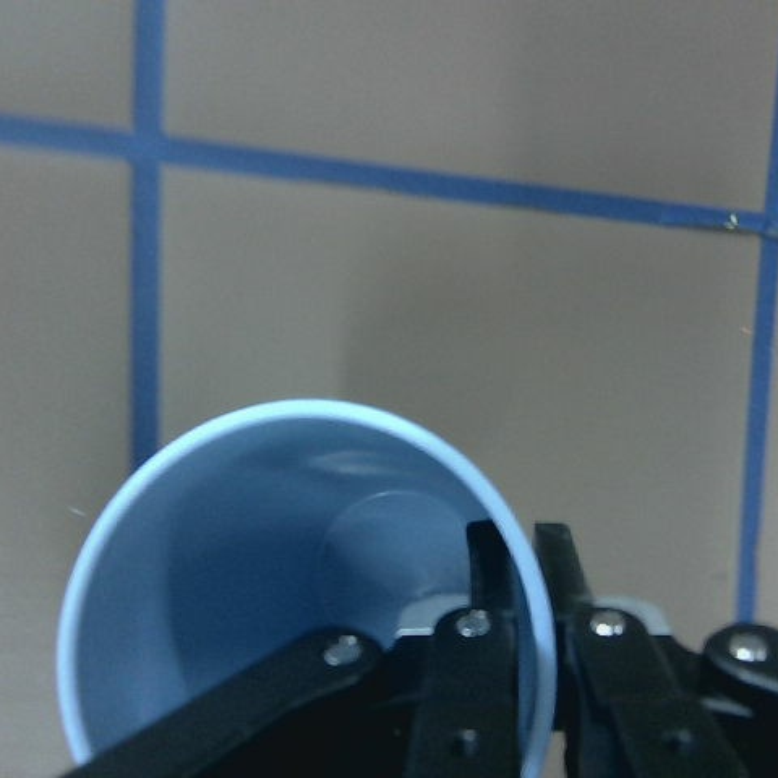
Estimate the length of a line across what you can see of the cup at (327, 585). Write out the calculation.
Real size ~ 9.1 cm
Edge pixels: (70, 578), (547, 592)
Size in pixels = sqrt((547 - 70)**2 + (592 - 578)**2) = 477 px
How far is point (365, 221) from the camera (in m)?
0.278
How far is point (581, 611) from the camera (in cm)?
12.0
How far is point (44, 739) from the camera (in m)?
0.259
